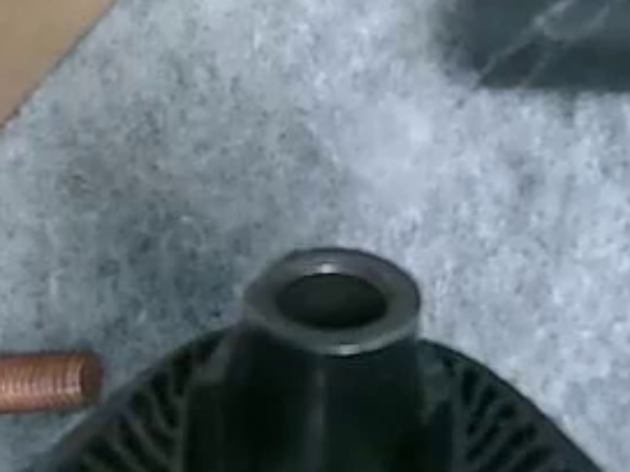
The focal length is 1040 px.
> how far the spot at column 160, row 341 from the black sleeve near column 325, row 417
7.8 centimetres
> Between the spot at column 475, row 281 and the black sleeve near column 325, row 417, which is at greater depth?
the spot at column 475, row 281
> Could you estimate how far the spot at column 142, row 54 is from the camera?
18.7 centimetres
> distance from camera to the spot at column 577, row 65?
14.0 centimetres
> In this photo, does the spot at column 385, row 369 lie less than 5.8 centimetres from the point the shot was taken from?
no
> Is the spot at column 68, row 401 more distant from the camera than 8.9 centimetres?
yes
